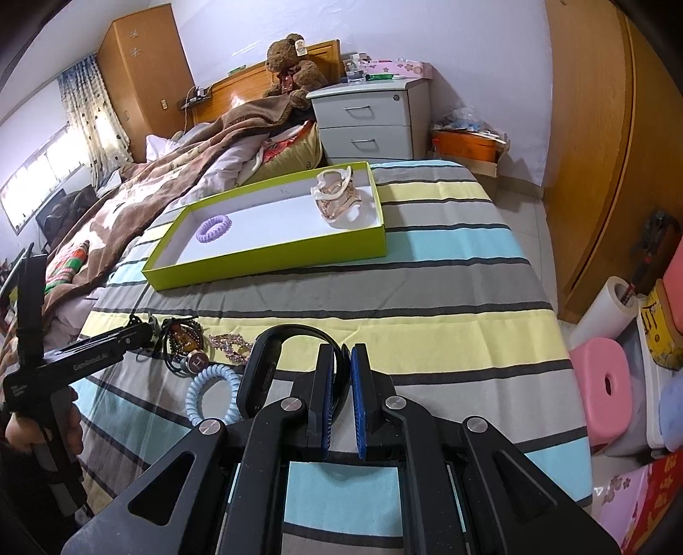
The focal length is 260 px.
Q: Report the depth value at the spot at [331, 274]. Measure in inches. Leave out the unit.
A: 9
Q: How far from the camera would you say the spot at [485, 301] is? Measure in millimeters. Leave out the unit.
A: 181
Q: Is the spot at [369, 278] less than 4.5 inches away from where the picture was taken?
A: no
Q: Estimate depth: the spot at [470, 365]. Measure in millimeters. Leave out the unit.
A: 152
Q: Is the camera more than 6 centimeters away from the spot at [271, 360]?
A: yes
